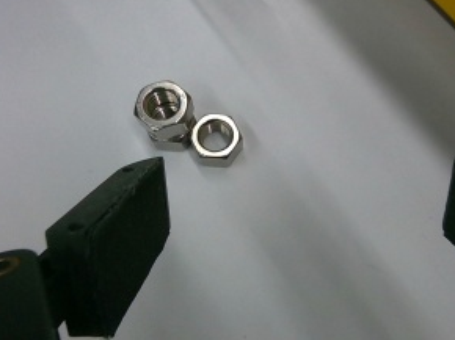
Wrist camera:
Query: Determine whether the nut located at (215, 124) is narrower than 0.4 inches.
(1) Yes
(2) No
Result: (2)
